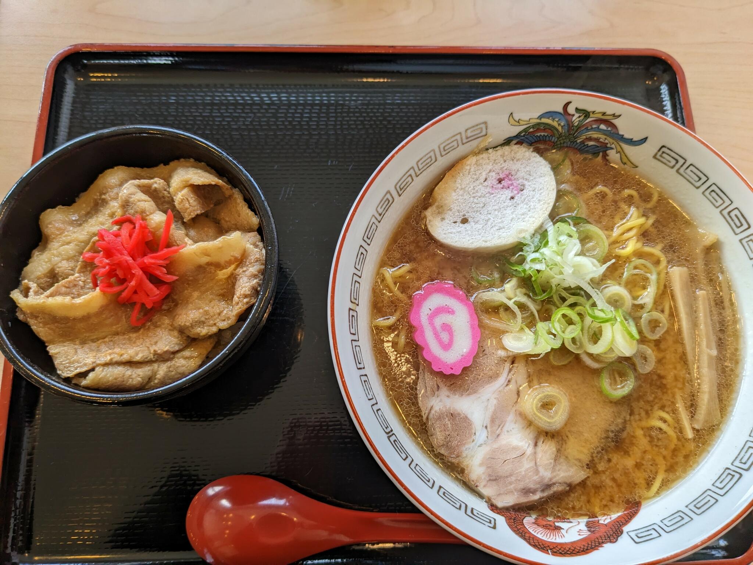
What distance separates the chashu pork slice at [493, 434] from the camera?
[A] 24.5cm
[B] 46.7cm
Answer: [A] 24.5cm
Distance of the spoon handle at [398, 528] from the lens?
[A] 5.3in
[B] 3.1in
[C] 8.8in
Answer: [C] 8.8in
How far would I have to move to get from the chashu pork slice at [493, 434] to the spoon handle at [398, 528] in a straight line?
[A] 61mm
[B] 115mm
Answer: [A] 61mm
